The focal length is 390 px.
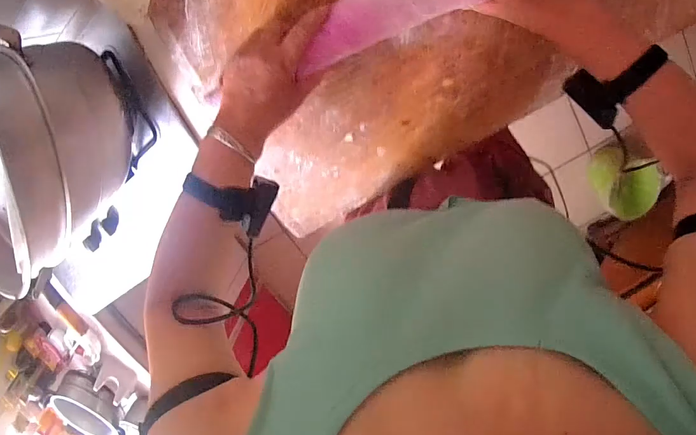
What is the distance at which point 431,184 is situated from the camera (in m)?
0.51

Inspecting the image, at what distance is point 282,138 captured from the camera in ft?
1.77

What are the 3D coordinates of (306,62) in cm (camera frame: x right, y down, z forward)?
(-5.1, -17.1, 41.4)

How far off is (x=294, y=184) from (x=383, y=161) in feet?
0.44

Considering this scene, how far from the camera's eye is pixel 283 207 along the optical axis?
58.9 centimetres

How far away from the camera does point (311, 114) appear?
51.7 centimetres

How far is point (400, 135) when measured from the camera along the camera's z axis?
1.683 ft

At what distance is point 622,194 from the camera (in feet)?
4.37

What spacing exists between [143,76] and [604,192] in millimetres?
1567

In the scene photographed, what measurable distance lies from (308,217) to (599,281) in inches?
16.92

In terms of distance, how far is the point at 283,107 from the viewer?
1.376ft

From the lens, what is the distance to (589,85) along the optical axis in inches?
13.54

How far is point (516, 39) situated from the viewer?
1.410 feet

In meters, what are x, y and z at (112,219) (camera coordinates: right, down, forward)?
(-0.501, 0.017, 0.718)

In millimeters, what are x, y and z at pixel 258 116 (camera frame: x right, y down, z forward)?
(-99, -105, 405)
